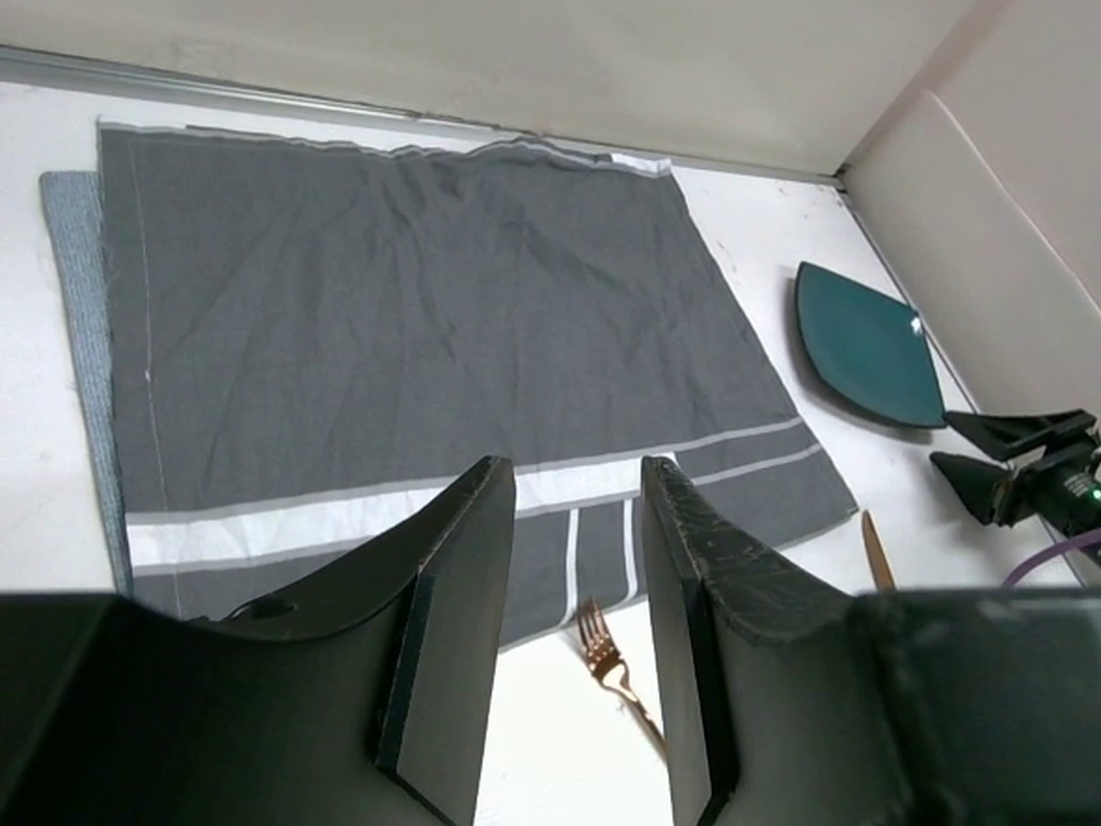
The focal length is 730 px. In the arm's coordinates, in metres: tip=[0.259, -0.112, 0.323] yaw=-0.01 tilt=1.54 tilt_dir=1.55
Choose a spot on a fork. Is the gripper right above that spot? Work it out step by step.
Fork: pixel (602, 657)
Spot straight below the gripper: (337, 753)
Error right in the picture ≈ 0.151 m
Error up in the picture ≈ 0.070 m
Picture right, in the arm's axes = (cos(yaw), sin(yaw)) = (cos(-0.01), sin(-0.01)) = (1.000, -0.010)
Picture up, in the arm's axes = (-sin(yaw), cos(yaw)) = (0.010, 1.000)
Move = error right × picture right + error up × picture up = 0.151 × (1.000, -0.010) + 0.070 × (0.010, 1.000) = (0.152, 0.068) m
Goal = tip + move = (0.259, -0.112) + (0.152, 0.068) = (0.411, -0.044) m
Distance to move = √(0.152² + 0.068²) = 0.167 m
Lined up (within 0.02 m)? 0.167 ≥ 0.02, so no
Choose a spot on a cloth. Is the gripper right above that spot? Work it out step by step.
Cloth: pixel (345, 321)
Spot straight below the gripper: (337, 753)
Error right in the picture ≈ -0.053 m
Error up in the picture ≈ 0.270 m
Picture right, in the arm's axes = (cos(yaw), sin(yaw)) = (cos(-0.01), sin(-0.01)) = (1.000, -0.010)
Picture up, in the arm's axes = (-sin(yaw), cos(yaw)) = (0.010, 1.000)
Move = error right × picture right + error up × picture up = -0.053 × (1.000, -0.010) + 0.270 × (0.010, 1.000) = (-0.050, 0.271) m
Goal = tip + move = (0.259, -0.112) + (-0.050, 0.271) = (0.209, 0.159) m
Distance to move = √((-0.050)² + 0.271²) = 0.276 m
Lined up (within 0.02 m)? 0.276 ≥ 0.02, so no
